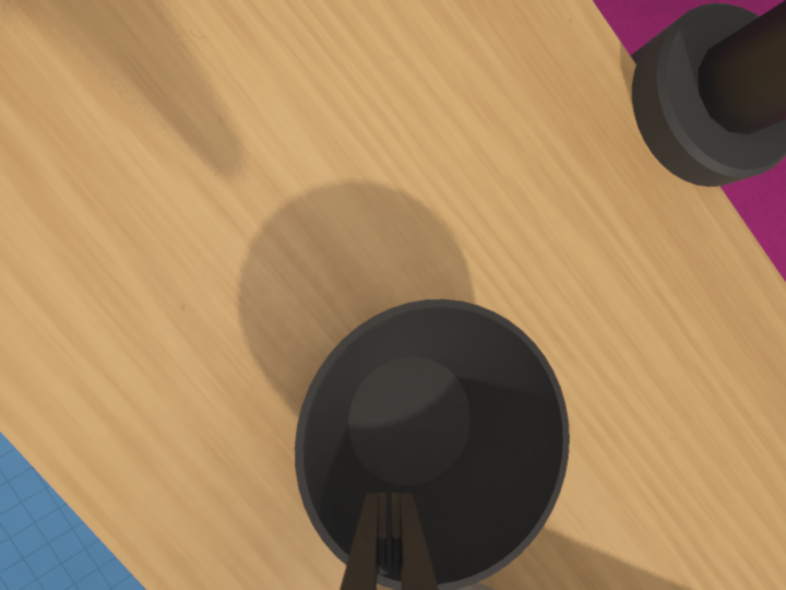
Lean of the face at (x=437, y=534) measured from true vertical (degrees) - 28 degrees
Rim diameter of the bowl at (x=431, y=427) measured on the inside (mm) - 95mm
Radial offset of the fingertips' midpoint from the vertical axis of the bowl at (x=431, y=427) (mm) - 29mm
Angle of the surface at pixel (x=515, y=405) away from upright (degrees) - 28 degrees
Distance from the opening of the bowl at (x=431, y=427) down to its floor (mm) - 40mm
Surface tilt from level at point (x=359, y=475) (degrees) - 53 degrees
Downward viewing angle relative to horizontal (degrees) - 77 degrees
